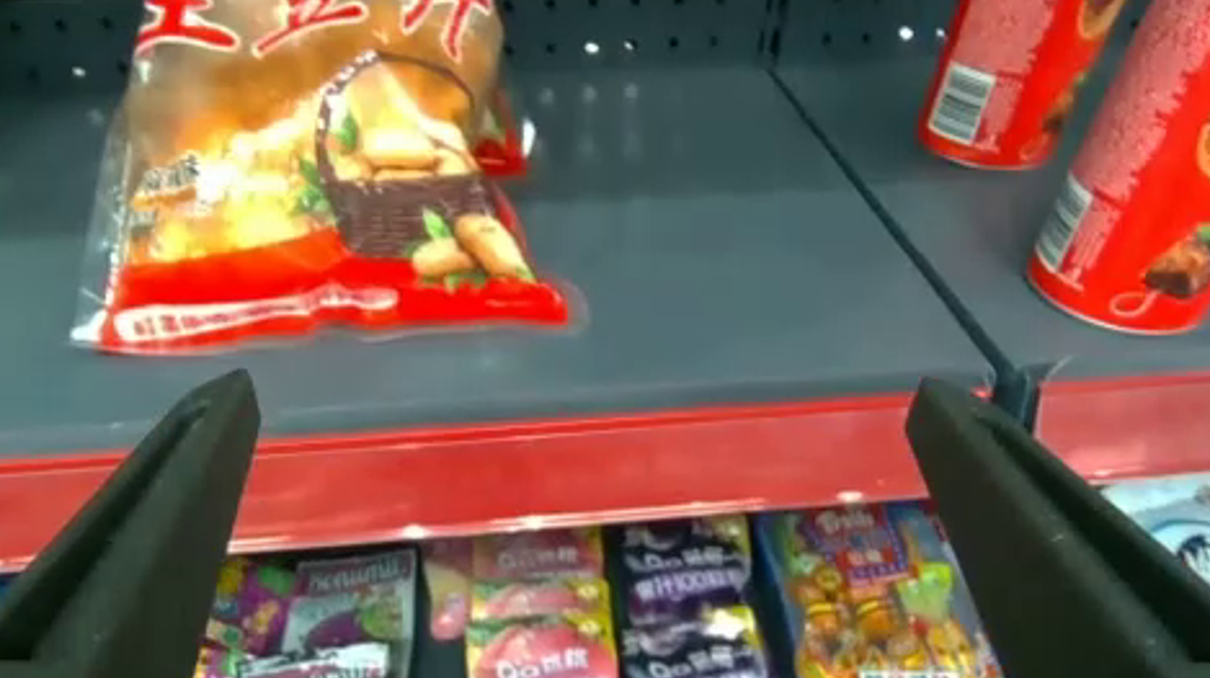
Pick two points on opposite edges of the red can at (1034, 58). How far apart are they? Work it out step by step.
Physical span ≈ 6.0 cm
Endpoints: (951, 31), (1081, 74)
Apparent span = √((1081 - 951)² + (74 - 31)²) = 137 px
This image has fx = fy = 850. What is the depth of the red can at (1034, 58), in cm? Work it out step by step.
Depth = focal length × physical span / apparent span = 850 × 6.0 / 137 = 37.2 cm
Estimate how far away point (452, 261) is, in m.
0.313
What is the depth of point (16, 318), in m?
0.331
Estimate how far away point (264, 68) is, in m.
0.308
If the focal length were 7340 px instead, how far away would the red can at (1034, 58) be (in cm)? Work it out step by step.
Depth = focal length × physical span / apparent span = 7340 × 6.0 / 137 = 321.5 cm
